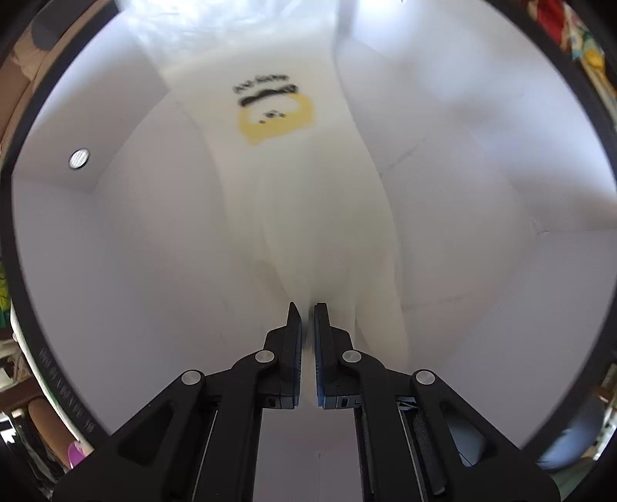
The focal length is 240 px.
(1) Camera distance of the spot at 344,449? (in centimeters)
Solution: 12.4cm
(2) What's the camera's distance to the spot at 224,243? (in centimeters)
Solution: 15.7cm
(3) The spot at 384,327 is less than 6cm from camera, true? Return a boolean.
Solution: false
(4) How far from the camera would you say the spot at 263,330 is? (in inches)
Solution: 6.0in
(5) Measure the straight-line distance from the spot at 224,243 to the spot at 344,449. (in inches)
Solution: 6.9in
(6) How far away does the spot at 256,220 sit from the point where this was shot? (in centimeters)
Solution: 14.8cm
